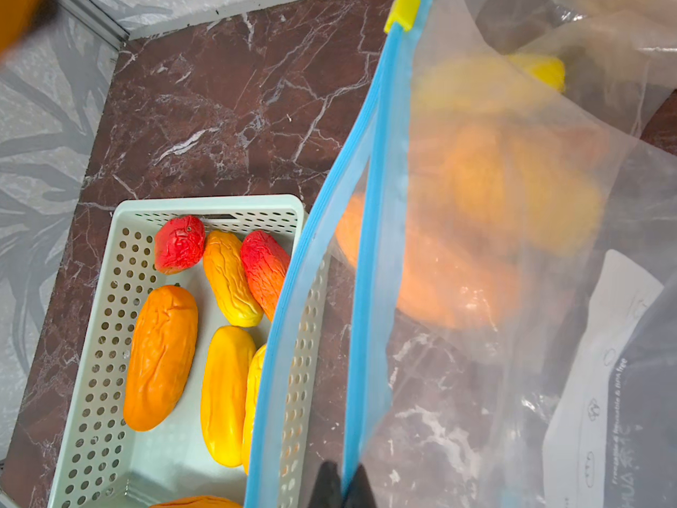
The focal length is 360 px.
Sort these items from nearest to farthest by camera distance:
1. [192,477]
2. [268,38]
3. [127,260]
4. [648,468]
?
[648,468] → [192,477] → [127,260] → [268,38]

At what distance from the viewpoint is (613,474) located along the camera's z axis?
24.4 centimetres

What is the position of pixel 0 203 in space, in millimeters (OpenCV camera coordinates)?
(-531, -73, 570)

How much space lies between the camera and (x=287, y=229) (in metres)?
0.382

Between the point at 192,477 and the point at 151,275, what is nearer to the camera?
the point at 192,477

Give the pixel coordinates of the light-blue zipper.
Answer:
(367,236)

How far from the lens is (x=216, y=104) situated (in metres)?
0.511

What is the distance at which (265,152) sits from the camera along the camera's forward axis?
0.455 m

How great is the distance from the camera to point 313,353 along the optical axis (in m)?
0.353

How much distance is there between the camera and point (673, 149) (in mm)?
278

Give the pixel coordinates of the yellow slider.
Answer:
[405,10]

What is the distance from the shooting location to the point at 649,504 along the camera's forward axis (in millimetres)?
235

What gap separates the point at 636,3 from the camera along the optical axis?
231mm

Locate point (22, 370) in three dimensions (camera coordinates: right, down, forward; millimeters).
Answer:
(-543, 187, 614)

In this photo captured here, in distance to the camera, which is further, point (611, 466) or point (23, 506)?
point (23, 506)

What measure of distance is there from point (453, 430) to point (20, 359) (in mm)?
710

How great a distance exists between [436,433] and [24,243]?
2.277ft

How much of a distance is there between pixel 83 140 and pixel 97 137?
68mm

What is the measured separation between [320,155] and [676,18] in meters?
0.299
